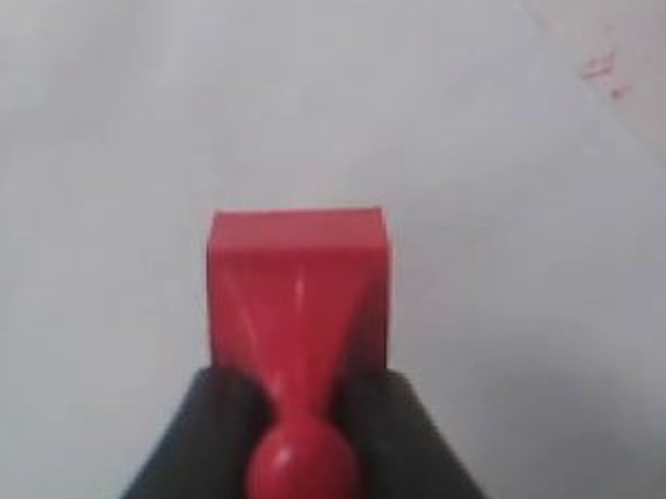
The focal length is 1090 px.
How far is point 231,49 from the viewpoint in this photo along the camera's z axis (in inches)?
6.15

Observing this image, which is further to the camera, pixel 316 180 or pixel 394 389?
pixel 316 180

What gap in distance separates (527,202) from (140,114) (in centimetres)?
5.8

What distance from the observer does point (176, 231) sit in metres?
0.163

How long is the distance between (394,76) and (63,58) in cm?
4.8

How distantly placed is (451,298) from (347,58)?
39 mm

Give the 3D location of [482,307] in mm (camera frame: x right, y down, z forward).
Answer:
(23, 9, 166)

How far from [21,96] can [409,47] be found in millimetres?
57

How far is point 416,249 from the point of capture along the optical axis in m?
0.164

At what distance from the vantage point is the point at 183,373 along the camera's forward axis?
168 millimetres

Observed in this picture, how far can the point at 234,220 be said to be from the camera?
131 mm

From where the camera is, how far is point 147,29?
0.509ft

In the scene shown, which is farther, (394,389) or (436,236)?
(436,236)

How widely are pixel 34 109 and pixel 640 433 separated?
0.104 m

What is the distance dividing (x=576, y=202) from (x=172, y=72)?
2.45 inches

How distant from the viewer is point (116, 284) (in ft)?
0.539

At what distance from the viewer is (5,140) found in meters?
0.158

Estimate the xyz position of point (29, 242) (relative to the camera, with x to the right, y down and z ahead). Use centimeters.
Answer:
(-4.5, -0.1, 16.2)

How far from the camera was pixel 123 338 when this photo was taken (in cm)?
16.6

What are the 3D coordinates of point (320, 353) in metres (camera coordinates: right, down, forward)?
(-0.001, 0.011, 0.114)

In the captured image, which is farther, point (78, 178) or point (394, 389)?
point (78, 178)
